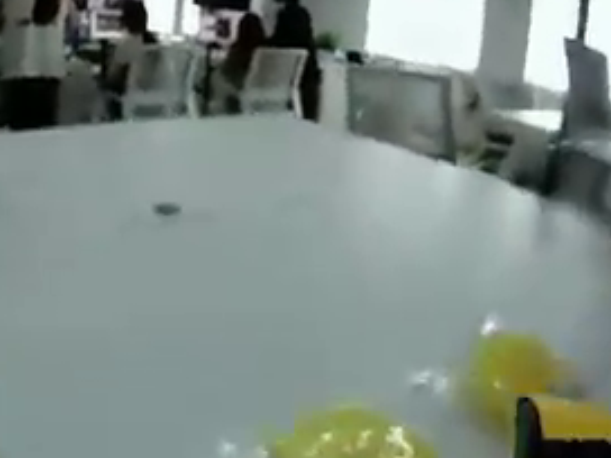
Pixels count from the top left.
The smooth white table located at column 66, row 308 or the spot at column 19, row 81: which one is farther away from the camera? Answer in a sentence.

The spot at column 19, row 81, it's more distant.

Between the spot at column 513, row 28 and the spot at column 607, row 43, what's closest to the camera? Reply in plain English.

The spot at column 607, row 43, by the look of it.

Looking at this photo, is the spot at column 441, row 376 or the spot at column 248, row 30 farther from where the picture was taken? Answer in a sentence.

The spot at column 248, row 30 is deeper.

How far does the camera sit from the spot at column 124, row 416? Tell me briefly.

About 29 centimeters from the camera.

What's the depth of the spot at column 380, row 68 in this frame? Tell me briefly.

161 centimeters from the camera.

